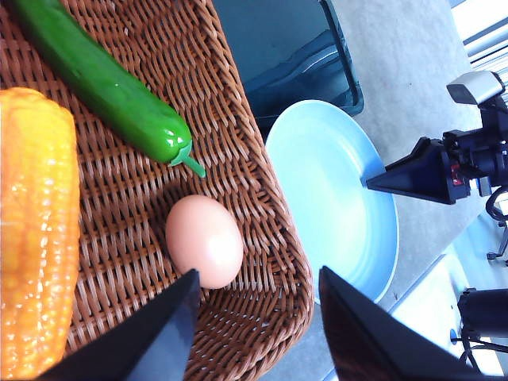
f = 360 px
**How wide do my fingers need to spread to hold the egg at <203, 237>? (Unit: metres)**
0.045

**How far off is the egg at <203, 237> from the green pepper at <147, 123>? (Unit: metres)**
0.073

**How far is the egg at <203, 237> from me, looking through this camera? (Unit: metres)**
0.209

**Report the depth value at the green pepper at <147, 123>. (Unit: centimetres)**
20.7

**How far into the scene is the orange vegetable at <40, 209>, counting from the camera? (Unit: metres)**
0.147

